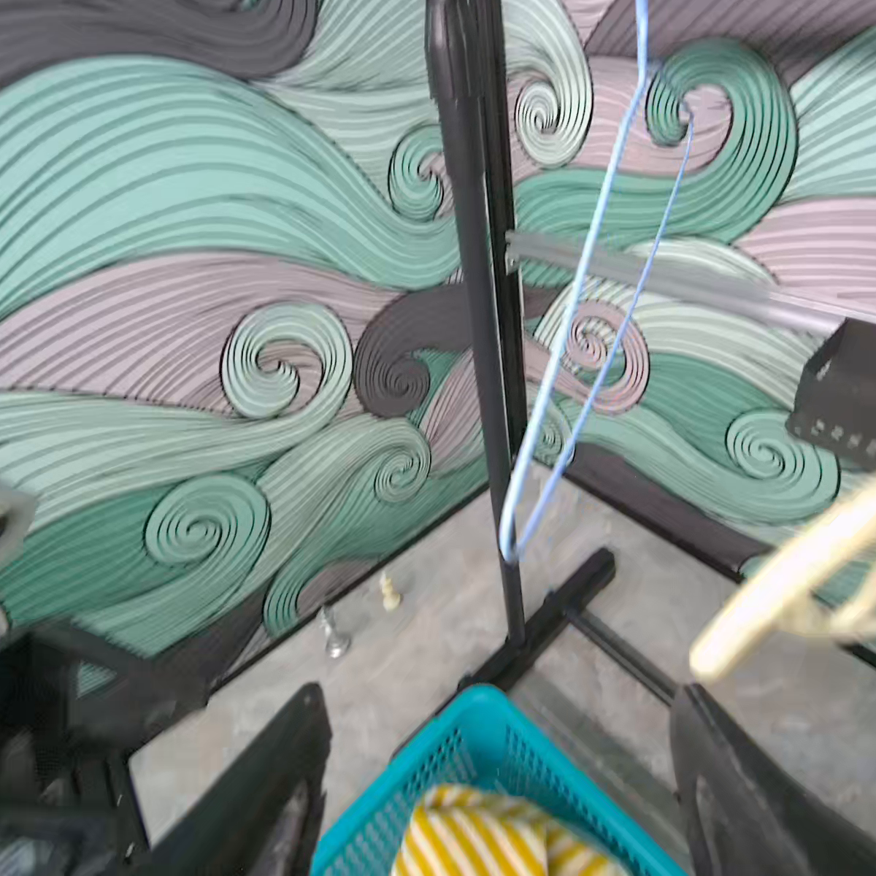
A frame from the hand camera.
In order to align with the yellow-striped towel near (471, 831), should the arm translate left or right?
Left, I think.
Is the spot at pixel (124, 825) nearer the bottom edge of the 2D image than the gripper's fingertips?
Yes.
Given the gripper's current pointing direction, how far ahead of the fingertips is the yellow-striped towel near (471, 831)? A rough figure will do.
Close to 15 centimetres.
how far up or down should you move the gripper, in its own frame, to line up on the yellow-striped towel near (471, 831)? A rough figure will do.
Just 35 centimetres down.
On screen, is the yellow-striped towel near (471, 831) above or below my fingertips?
In the shot, the yellow-striped towel near (471, 831) is below the fingertips.
